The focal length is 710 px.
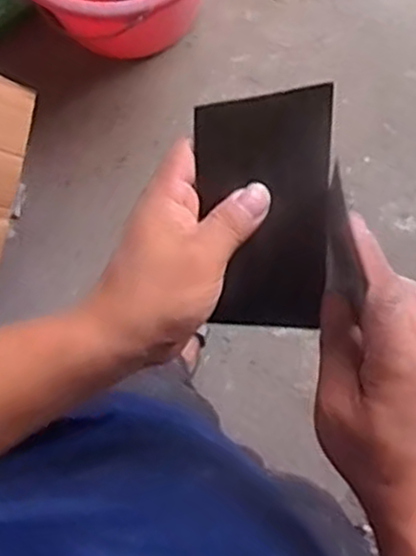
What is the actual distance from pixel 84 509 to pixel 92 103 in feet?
3.75

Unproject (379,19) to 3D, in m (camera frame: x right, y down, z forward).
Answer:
(0.346, -0.523, 1.392)

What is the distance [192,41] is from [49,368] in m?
1.14

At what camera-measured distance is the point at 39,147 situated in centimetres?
138.8

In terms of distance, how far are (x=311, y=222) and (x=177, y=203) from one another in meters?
0.08

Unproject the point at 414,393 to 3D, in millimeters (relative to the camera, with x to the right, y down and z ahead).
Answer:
(95, 52, 338)

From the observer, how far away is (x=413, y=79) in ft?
4.58

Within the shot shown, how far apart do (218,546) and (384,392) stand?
105 mm

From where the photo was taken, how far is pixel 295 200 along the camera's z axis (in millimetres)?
394

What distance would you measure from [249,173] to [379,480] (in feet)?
0.55

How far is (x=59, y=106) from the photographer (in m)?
1.37

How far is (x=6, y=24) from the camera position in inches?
51.81

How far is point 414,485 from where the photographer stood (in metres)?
0.35

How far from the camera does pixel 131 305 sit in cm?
35.7

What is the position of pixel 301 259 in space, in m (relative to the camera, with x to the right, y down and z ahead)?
(0.053, -0.012, 0.406)

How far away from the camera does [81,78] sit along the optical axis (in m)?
1.36

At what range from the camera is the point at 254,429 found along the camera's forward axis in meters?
1.40
